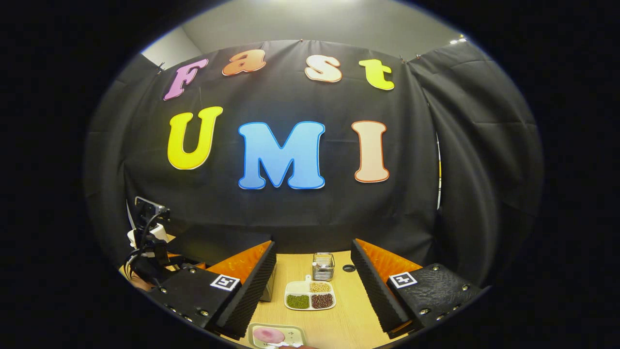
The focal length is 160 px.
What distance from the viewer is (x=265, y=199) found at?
22.74 inches

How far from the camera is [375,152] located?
1.976ft

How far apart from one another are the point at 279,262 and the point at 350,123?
2.365 feet

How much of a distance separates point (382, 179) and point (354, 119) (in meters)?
0.31

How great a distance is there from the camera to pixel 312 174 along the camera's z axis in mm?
584

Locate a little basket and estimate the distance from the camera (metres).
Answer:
(323, 266), 0.444 metres

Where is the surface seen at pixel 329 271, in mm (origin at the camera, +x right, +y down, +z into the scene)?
(64, 363, 441)

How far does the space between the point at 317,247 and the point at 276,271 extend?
0.22 m

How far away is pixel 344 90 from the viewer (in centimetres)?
57.6

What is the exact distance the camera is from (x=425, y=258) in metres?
0.62

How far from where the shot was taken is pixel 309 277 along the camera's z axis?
0.45 m

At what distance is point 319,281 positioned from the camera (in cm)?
41.7

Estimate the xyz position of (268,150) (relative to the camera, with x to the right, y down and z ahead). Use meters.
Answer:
(-0.160, -0.118, 0.560)

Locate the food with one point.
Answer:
(269,335)

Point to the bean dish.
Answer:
[310, 295]

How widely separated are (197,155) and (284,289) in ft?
2.18

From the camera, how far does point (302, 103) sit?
0.56 metres
